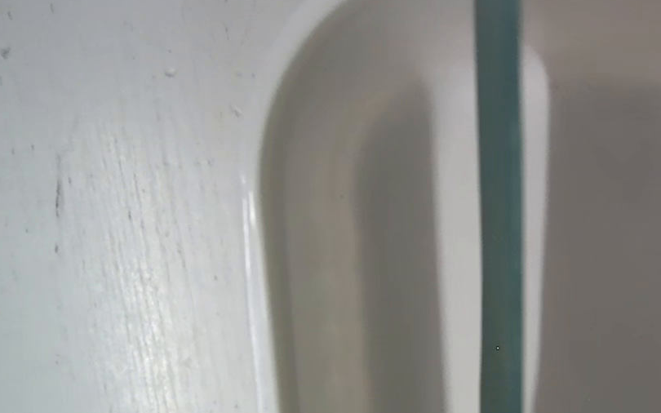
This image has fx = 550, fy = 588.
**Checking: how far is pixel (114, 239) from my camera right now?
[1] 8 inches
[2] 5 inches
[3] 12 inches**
1

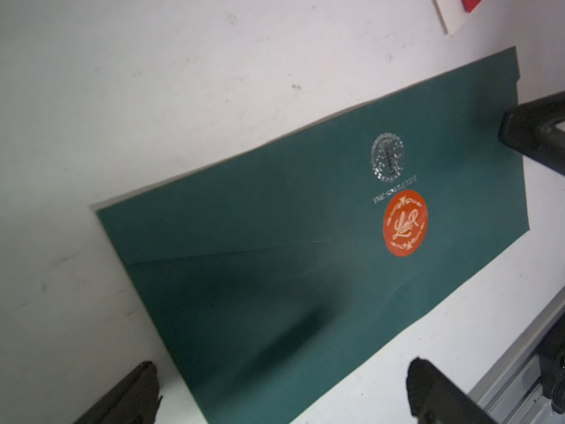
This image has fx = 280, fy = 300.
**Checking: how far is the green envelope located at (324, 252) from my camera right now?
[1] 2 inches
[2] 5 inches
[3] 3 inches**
2

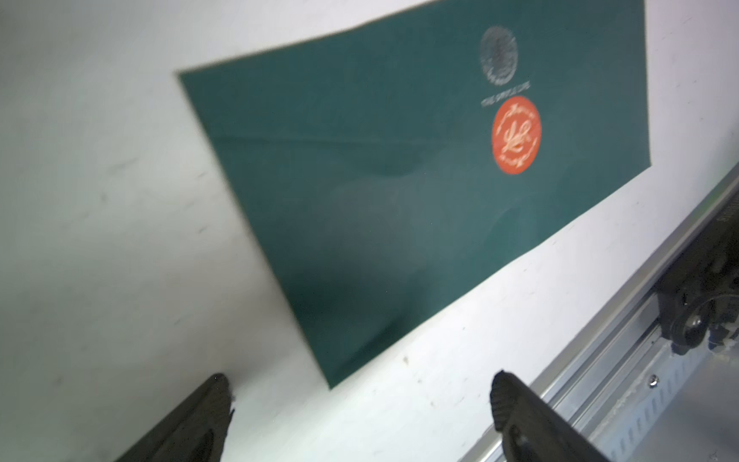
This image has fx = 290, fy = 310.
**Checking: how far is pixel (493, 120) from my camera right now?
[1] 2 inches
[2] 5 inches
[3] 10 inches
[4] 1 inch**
2

